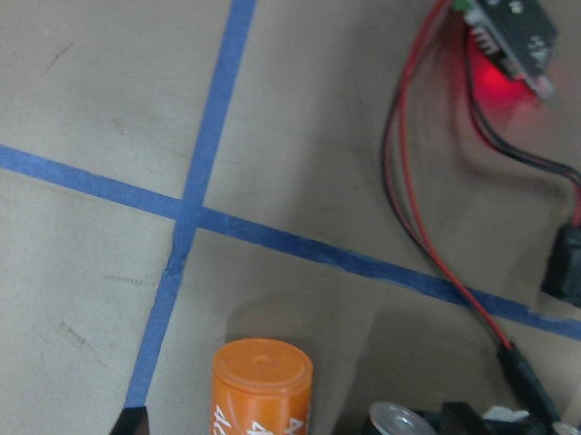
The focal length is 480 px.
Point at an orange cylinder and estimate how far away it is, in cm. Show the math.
Location: (261, 375)
Edges: (210, 412), (307, 417)
Apparent span = √((307 - 210)² + (417 - 412)²) = 97 px
Real span ≈ 4.2 cm
Distance = focal length · real span / apparent span = 480 · 4.2 / 97 = 20.8 cm
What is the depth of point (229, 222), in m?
0.225
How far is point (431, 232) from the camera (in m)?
0.230
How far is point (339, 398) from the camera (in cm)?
24.9
